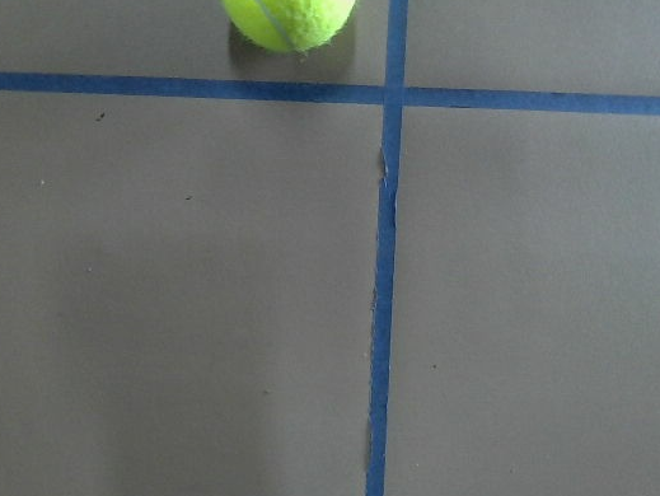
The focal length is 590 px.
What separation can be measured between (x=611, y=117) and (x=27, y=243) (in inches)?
12.91

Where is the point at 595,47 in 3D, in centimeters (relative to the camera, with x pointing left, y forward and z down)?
(-14.4, 32.0, -10.8)

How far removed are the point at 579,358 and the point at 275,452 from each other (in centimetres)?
17.7

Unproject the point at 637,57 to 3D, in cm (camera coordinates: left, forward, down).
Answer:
(-16.6, 32.0, -10.3)

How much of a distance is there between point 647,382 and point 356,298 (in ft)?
0.550

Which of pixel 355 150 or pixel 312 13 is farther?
pixel 355 150

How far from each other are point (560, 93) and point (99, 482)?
0.334 metres

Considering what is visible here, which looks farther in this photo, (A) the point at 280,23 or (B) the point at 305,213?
(B) the point at 305,213

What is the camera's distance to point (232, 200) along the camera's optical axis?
1.065 ft

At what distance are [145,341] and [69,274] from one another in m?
0.057

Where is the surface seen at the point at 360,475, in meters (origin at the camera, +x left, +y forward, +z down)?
(-0.017, 0.327, 0.127)

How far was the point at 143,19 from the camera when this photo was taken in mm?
323

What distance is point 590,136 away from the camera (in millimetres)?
321

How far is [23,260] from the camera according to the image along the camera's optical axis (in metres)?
0.327

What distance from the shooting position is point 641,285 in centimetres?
32.3

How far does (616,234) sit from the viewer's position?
0.323 m

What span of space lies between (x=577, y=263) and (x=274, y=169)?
17.5 cm

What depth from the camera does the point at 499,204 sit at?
32.3 cm

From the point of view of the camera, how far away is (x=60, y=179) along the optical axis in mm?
325

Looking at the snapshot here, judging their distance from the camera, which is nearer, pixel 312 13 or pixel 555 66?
pixel 312 13

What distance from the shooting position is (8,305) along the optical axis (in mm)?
327
